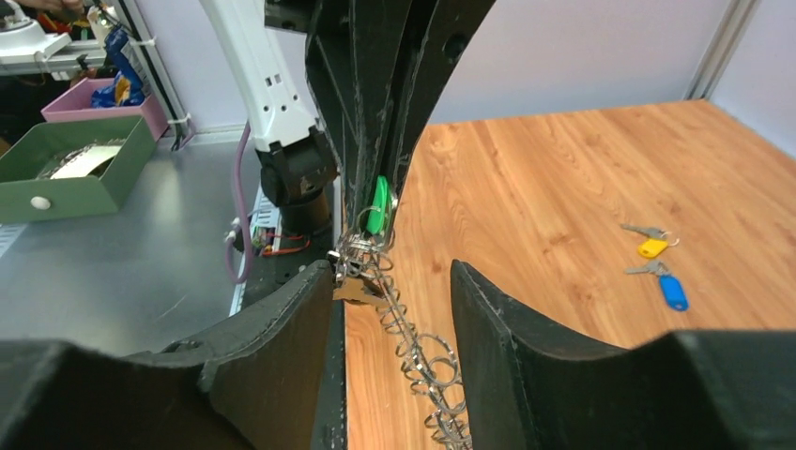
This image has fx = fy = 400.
### Is the blue-headed key at (x=673, y=292) positioned on the right of my jaws?
yes

### Tell me whether the blue-headed key at (x=673, y=292) has to head closer to the camera or farther from the camera to reach the green-headed key at (x=378, y=205).
closer

### In the frame, which way do you look from the blue-headed key at (x=673, y=292) to find the green-headed key at (x=378, y=205): down or up?
up

### Which direction, right or left, gets the green-headed key at (x=378, y=205) over to the blue-headed key at (x=673, y=292)?
right

